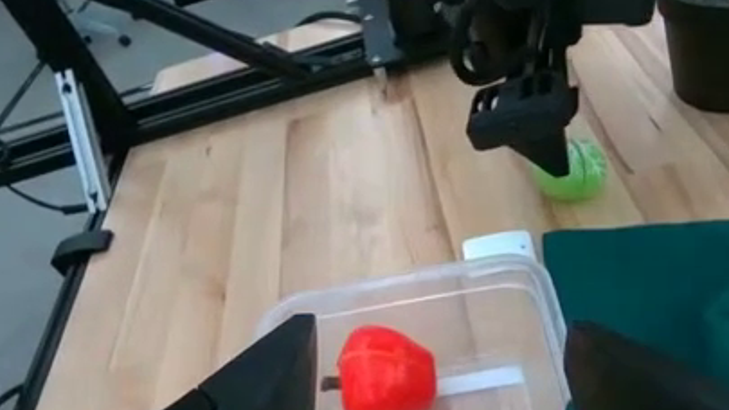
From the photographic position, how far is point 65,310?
0.513 metres

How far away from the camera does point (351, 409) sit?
315mm

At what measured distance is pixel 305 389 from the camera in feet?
0.295

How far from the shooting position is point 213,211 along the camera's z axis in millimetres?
559

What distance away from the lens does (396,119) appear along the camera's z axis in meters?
0.585

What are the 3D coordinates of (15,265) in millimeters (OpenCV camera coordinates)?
(-1178, 205, 1992)

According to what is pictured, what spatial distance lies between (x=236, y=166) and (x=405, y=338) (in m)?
0.330

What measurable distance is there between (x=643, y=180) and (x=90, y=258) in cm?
49.0

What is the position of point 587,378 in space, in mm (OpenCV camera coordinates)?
(38, 30, 97)

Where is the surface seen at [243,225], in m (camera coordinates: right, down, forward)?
(-0.108, 0.019, 0.530)

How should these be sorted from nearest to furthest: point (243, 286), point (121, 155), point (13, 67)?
point (243, 286), point (121, 155), point (13, 67)

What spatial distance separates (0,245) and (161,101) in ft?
5.847

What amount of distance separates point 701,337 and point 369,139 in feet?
1.137

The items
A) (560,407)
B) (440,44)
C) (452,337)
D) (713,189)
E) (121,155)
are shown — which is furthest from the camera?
(121,155)

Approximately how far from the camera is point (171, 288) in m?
0.495

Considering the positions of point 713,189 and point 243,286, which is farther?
point 243,286

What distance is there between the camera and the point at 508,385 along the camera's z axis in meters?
0.343

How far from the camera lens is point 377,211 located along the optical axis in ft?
1.617

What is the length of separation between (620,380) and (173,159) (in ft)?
2.038

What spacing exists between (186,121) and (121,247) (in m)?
0.186

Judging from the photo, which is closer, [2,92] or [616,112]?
[616,112]

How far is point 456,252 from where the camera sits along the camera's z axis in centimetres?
43.3

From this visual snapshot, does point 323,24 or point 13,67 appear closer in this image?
point 323,24
